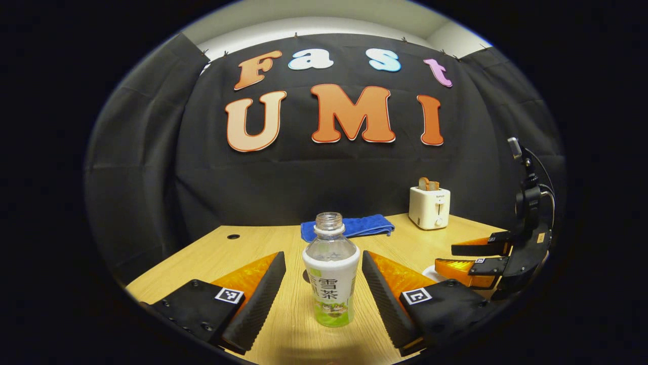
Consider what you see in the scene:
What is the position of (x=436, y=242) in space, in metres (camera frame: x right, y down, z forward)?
(0.357, 0.208, 0.385)

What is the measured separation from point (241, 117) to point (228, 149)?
16.8 cm

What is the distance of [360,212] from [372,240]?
7.35 inches

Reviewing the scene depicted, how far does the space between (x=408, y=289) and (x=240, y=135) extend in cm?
72.7

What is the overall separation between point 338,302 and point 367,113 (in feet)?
2.194

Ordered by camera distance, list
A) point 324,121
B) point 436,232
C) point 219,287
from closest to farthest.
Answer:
point 219,287 → point 436,232 → point 324,121

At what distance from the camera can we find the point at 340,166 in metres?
0.610

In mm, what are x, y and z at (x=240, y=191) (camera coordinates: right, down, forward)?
(-354, 36, 616)

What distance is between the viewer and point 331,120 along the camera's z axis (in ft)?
1.895

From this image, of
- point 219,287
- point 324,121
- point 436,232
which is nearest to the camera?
point 219,287

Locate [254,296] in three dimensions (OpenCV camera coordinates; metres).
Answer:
(-0.045, 0.083, 0.072)

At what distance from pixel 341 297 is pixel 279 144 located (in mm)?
588

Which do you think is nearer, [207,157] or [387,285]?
[387,285]

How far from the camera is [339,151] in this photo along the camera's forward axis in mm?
599

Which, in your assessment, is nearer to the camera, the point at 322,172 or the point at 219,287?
the point at 219,287

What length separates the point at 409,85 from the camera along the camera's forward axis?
0.551 meters

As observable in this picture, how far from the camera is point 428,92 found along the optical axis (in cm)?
55.6

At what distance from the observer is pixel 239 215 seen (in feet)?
2.086

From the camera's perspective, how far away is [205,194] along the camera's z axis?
0.605 metres

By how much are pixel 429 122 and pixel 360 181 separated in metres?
0.474

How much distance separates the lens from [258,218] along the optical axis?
2.102ft

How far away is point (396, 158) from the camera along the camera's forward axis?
0.612 meters

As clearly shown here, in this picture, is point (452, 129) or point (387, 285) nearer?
point (387, 285)
